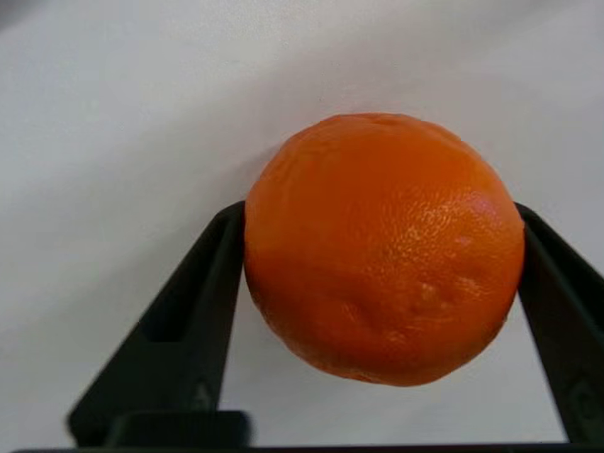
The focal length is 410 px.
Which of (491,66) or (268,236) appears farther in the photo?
(491,66)

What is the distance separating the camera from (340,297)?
0.082 metres

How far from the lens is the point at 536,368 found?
7.41 inches

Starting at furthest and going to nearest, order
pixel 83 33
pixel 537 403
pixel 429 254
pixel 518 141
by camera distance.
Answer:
pixel 537 403, pixel 518 141, pixel 83 33, pixel 429 254

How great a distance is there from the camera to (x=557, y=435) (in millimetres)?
205

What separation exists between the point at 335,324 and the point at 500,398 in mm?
157

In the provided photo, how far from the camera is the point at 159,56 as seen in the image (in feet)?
0.431

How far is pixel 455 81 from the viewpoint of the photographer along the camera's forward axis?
14.1 cm

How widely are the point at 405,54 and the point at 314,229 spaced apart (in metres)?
0.086

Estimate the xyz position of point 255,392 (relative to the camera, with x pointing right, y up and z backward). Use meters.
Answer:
(-0.020, -0.071, -0.175)

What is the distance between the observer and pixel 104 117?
136 mm

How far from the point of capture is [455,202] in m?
0.081

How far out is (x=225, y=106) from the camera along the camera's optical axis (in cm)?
13.7

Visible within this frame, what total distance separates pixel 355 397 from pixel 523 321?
3.37 inches

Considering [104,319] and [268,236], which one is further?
[104,319]

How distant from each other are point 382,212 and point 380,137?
0.020m

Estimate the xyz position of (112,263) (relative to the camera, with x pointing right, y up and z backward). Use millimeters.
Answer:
(-67, -13, -151)

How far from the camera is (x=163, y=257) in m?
0.152

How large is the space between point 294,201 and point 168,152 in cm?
7.0

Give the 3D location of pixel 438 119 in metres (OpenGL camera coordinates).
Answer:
(0.050, 0.039, -0.145)

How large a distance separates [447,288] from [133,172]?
110 millimetres

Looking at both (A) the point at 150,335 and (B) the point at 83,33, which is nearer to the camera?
(A) the point at 150,335

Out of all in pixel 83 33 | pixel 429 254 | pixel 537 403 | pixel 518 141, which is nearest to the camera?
pixel 429 254
